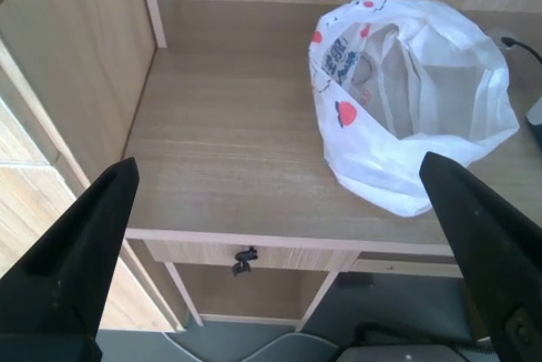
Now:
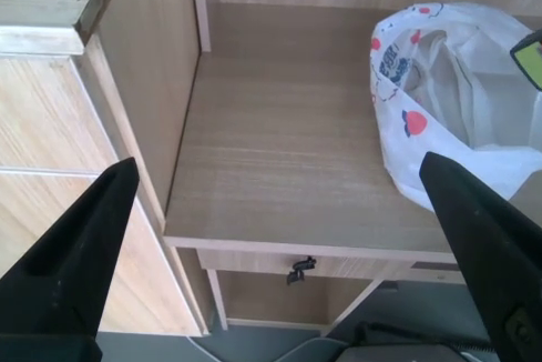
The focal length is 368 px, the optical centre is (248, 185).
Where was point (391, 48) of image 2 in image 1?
[339, 42]
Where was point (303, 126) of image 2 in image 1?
[251, 119]
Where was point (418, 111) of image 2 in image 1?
[348, 101]
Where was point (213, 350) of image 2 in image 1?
[189, 346]
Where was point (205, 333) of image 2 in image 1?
[179, 329]
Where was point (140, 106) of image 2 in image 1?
[63, 96]
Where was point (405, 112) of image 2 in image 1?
[337, 103]
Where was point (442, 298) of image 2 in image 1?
[417, 292]
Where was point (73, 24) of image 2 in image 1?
out of view
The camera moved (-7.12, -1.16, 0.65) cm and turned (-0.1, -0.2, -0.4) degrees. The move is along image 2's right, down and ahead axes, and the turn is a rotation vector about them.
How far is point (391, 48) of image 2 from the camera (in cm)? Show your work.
Same point in image 1: (339, 42)
Lens distortion: small
Corrected for the turn = (339, 42) rotated by (0.1, 0.2, 0.4) degrees = (341, 42)
Disparity in x = 341 - 391 = -50 px
Pixels from centre = 341 - 248 = 93 px
Depth = (focal length · move right - pixels from centre · move ahead) / disparity = (368 · (-7.12) - 93 · 0.65) / (-50) = (-2620.16 - 60.45) / (-50) = -2680.61 / (-50) = 53.6 cm
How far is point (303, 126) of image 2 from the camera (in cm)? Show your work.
Same point in image 1: (251, 119)
Lens distortion: small
Corrected for the turn = (251, 119) rotated by (0.1, 0.2, 0.4) degrees = (253, 118)
Disparity in x = 253 - 303 = -50 px
Pixels from centre = 253 - 248 = 5 px
Depth = (focal length · move right - pixels from centre · move ahead) / disparity = (368 · (-7.12) - 5 · 0.65) / (-50) = (-2620.16 - 3.25) / (-50) = -2623.41 / (-50) = 52.5 cm
